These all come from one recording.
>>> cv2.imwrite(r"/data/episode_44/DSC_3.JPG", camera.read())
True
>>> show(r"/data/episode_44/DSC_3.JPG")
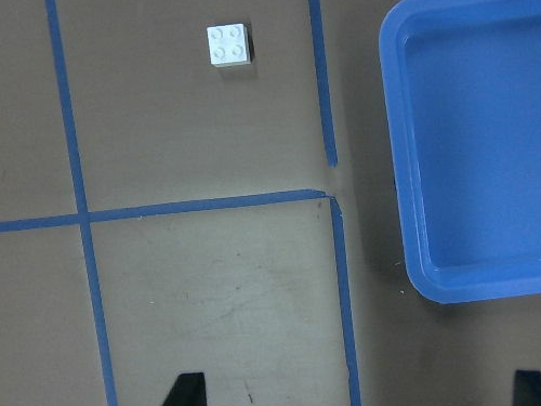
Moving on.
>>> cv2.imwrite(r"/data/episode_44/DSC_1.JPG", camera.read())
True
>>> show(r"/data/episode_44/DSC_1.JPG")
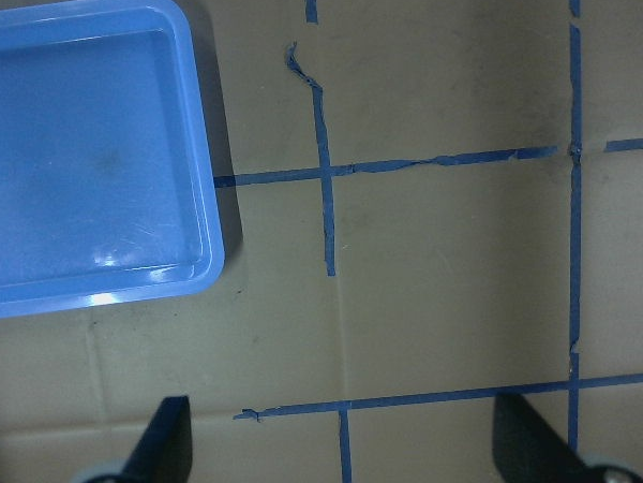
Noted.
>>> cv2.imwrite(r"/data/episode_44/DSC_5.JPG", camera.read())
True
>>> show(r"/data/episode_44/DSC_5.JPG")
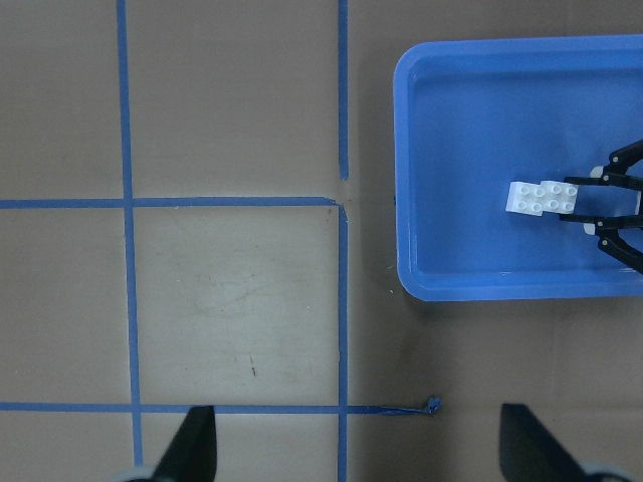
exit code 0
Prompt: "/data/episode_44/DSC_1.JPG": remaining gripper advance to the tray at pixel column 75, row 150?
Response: 32 cm

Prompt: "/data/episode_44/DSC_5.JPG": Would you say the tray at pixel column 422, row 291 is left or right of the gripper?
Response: Right

